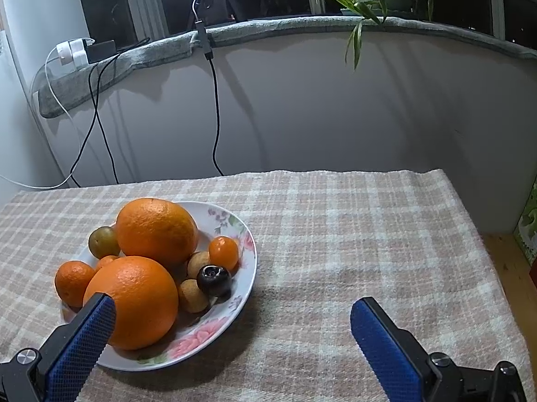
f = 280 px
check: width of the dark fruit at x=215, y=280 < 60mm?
Yes
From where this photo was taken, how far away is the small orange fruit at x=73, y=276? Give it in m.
About 0.199m
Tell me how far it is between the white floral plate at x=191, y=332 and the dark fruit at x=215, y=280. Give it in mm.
About 41mm
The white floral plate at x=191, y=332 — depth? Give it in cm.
About 18.6cm
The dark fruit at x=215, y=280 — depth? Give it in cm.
About 19.2cm
